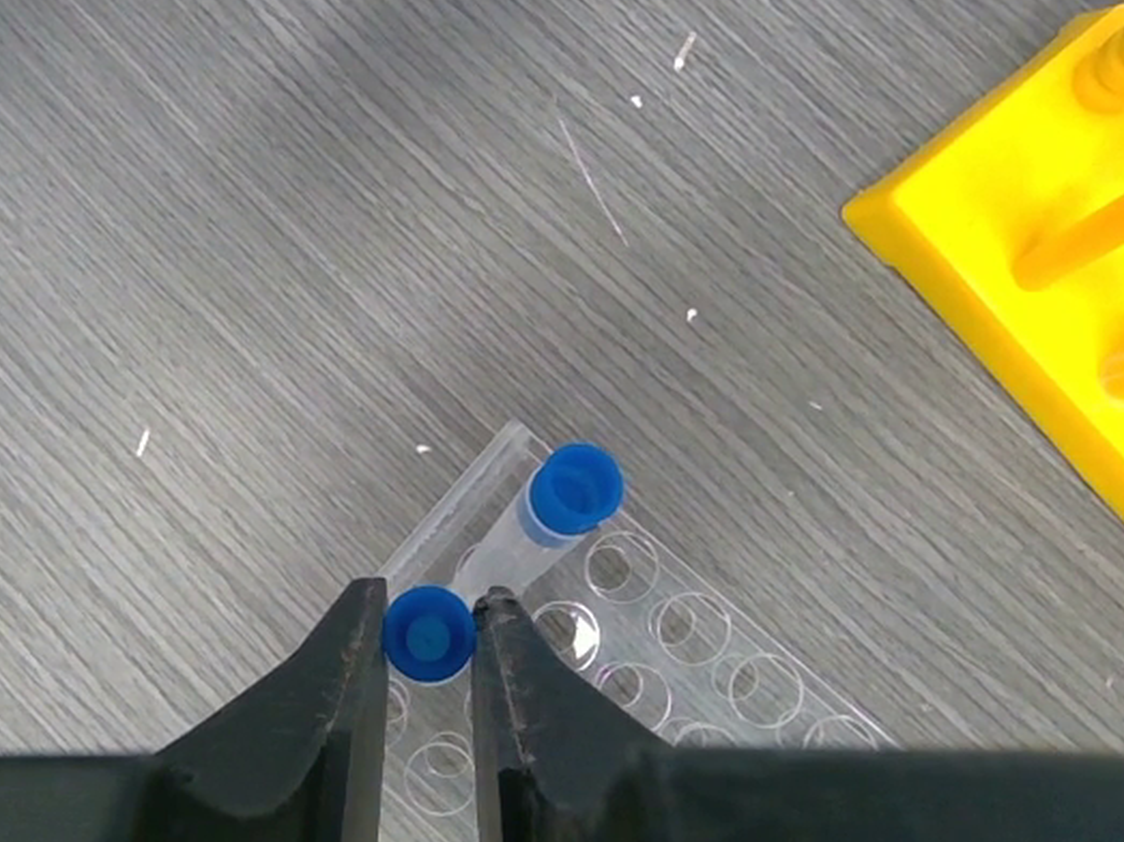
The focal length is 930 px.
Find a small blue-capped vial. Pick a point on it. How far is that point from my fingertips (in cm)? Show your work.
Where the fingertips would meet: at (425, 605), depth ≈ 14.9 cm
Small blue-capped vial: at (426, 630), depth ≈ 12.5 cm
Ahead = object depth - fingertip depth = 12.5 - 14.9 = -2.4 cm
Right of the fingertips ≈ 0.1 cm
Down from the fingertips ≈ 0.1 cm
Distance = √(ahead² + right² + down²) = √((-2.4)² + 0.1² + 0.1²) = 2.4 cm
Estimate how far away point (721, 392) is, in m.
0.22
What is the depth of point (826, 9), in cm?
22.9
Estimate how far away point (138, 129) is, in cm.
23.7
